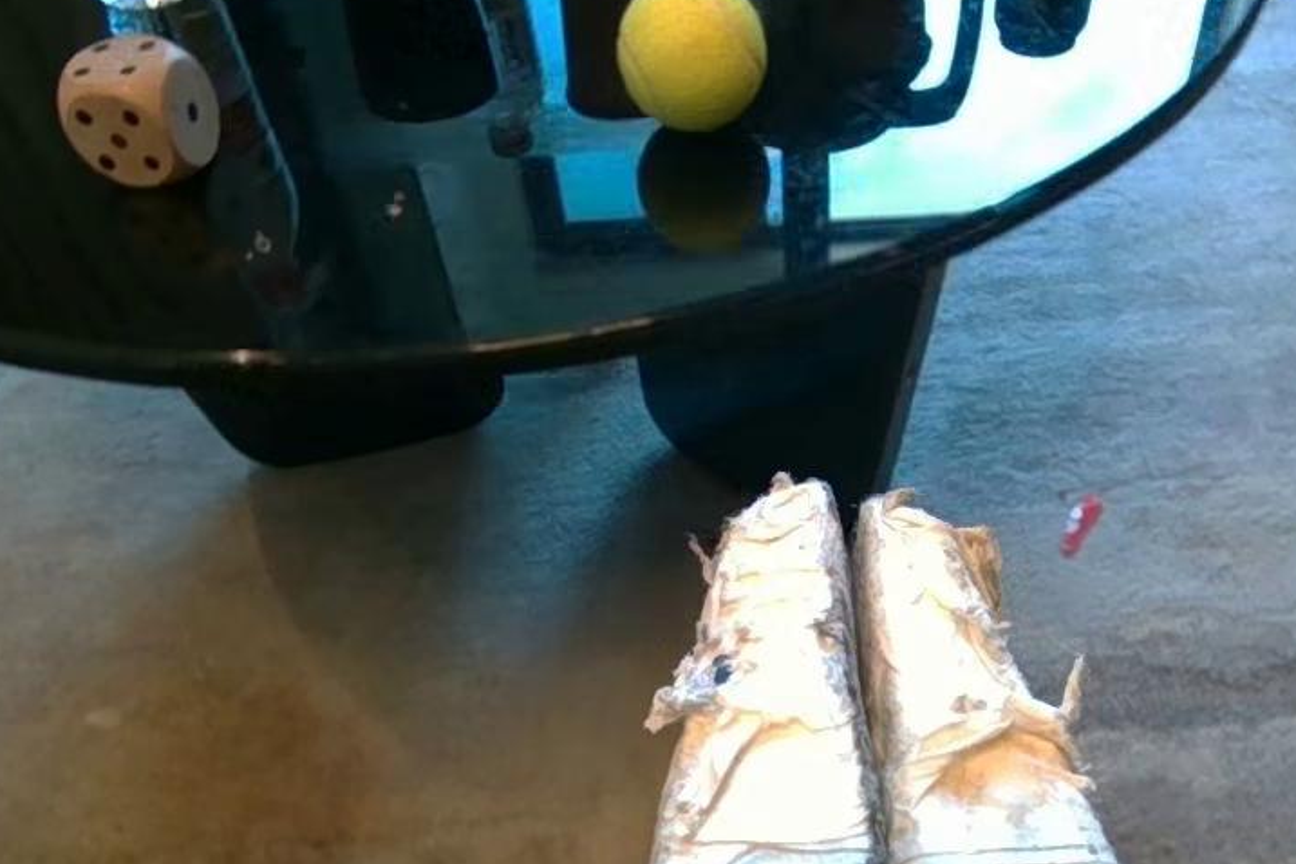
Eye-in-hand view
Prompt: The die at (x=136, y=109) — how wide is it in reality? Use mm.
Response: 69 millimeters

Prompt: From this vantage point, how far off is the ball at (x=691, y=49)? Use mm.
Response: 500 millimeters

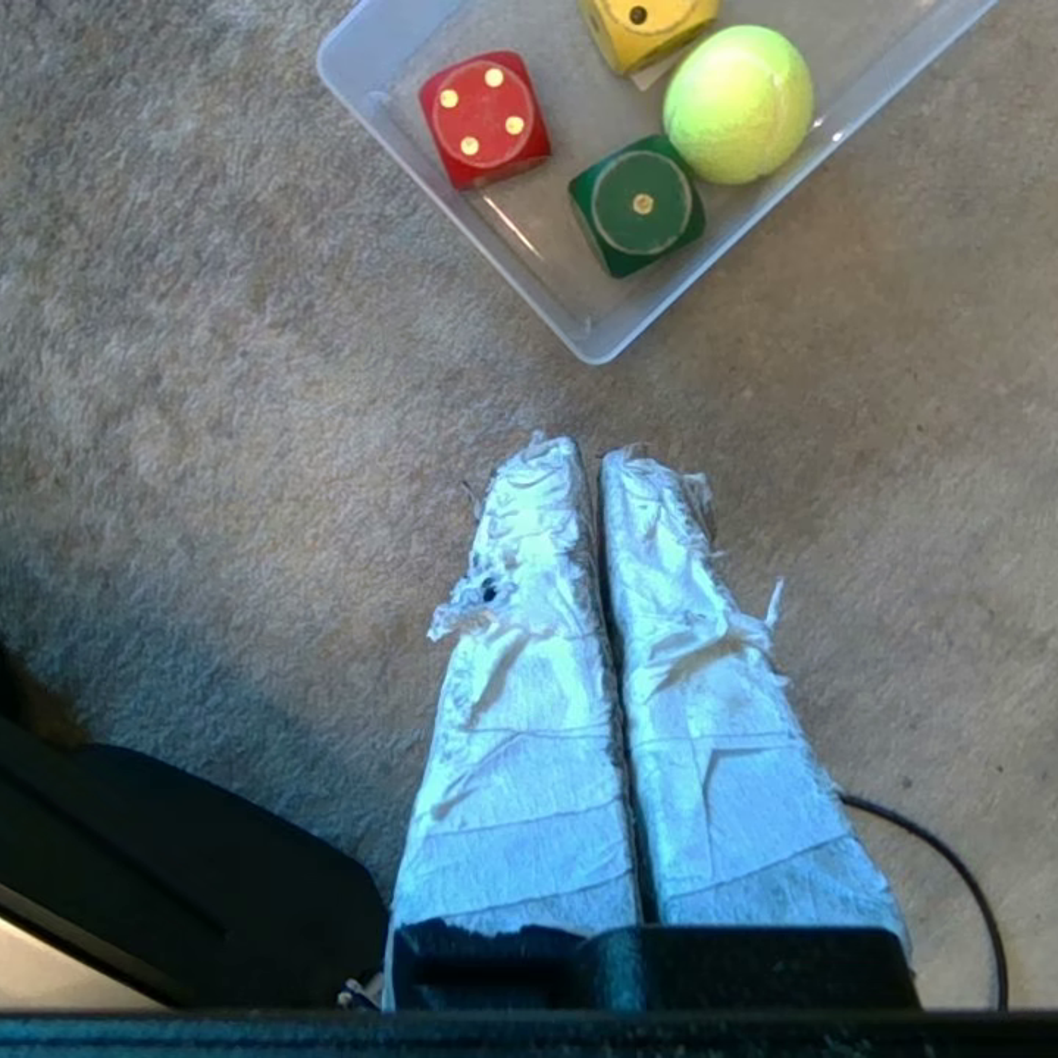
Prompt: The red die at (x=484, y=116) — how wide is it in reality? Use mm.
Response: 49 millimeters

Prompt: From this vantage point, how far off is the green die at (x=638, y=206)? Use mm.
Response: 421 millimeters

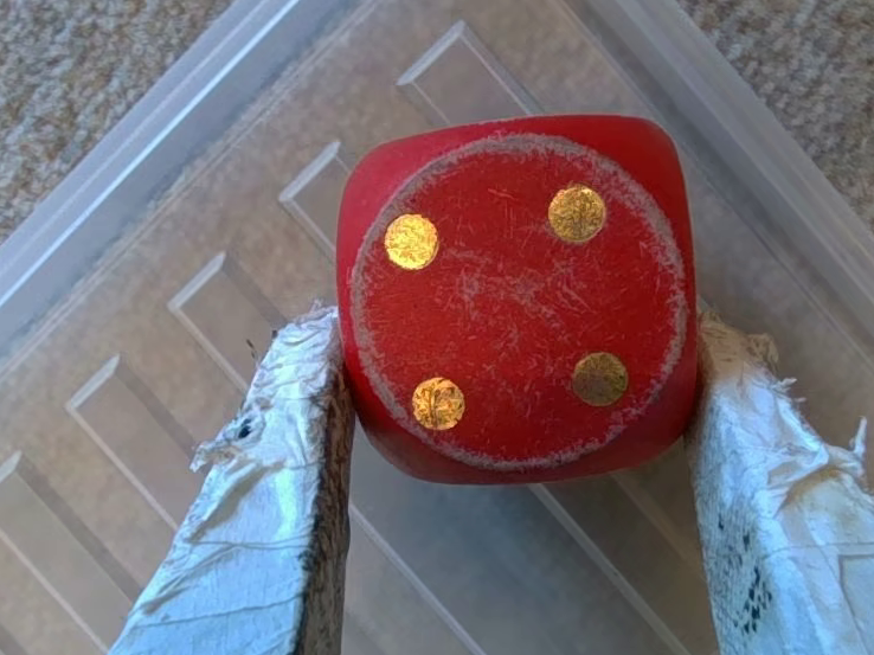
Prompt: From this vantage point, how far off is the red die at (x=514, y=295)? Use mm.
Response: 111 millimeters

